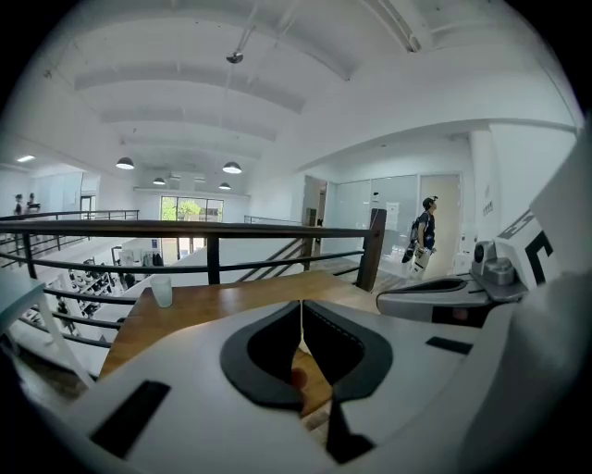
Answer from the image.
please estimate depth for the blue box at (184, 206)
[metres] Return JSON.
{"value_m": null}
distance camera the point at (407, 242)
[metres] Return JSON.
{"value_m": 2.95}
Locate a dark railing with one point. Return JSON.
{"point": [214, 232]}
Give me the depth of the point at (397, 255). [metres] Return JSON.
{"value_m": 3.17}
